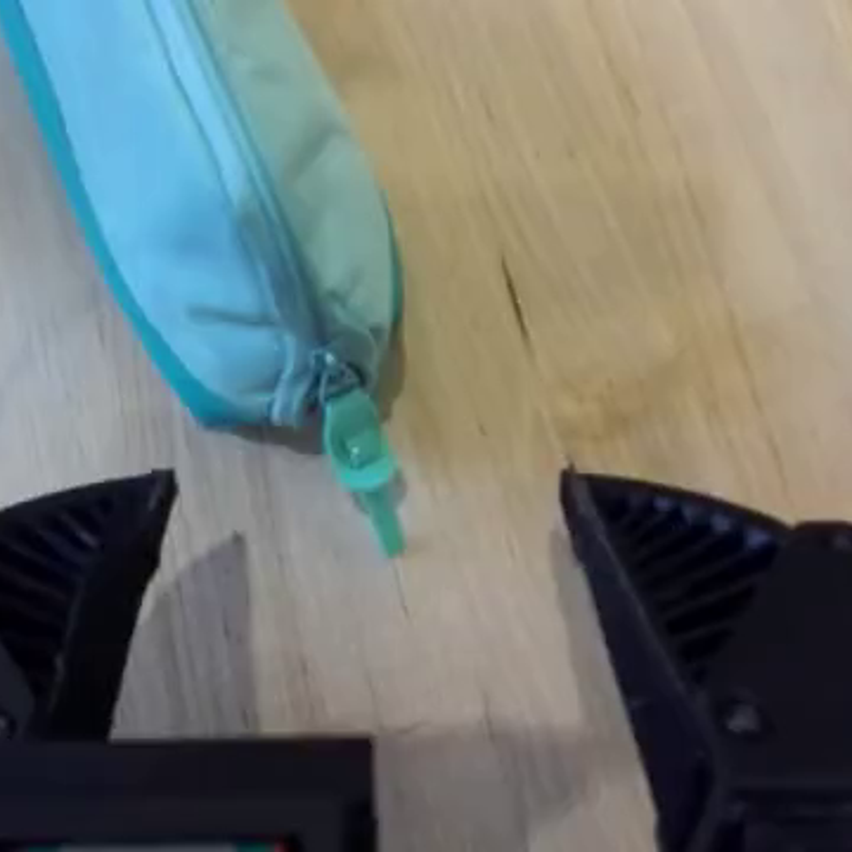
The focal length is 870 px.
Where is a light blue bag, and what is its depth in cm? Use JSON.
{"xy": [204, 152], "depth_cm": 20.8}
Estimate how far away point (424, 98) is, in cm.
30.7
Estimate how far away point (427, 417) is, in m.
0.28
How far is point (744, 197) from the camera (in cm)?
29.3
